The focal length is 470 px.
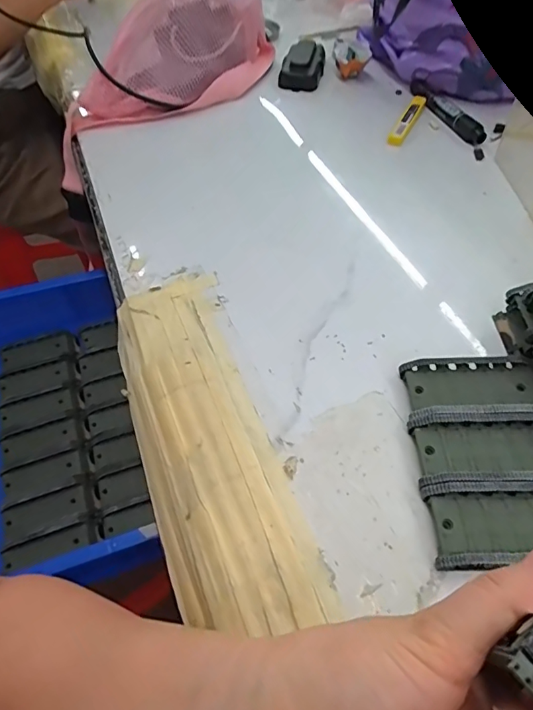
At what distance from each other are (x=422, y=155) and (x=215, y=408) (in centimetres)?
38.6

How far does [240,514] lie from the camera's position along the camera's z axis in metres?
0.265

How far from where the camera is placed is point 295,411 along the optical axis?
0.315m

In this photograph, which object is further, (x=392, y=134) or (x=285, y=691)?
(x=392, y=134)

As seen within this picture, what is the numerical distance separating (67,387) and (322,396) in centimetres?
39.9

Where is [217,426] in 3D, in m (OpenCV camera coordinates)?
(-0.031, 0.045, 0.300)

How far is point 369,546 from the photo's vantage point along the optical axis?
0.857 feet

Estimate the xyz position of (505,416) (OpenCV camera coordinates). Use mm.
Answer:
(146, 38, 290)

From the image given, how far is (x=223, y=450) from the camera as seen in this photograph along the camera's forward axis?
29.0 cm

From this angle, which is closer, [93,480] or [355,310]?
[355,310]

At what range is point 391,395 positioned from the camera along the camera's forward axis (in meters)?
0.321

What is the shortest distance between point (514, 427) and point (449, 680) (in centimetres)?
18.6

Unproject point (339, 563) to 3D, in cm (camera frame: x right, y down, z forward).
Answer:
(4.0, 11.3, 25.5)

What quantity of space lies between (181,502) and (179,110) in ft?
1.544

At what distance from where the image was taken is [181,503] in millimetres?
274

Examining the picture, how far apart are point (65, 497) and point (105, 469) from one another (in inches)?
1.87

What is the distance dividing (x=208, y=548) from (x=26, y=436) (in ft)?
1.267

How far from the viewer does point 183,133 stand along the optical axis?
560 mm

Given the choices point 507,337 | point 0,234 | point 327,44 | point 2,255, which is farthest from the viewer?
point 2,255

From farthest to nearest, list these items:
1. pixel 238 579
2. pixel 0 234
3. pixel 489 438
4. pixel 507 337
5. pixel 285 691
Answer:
pixel 0 234 → pixel 507 337 → pixel 489 438 → pixel 238 579 → pixel 285 691

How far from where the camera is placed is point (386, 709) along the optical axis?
14.3cm

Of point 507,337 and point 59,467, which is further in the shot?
point 59,467

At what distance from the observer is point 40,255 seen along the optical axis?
1.311 m
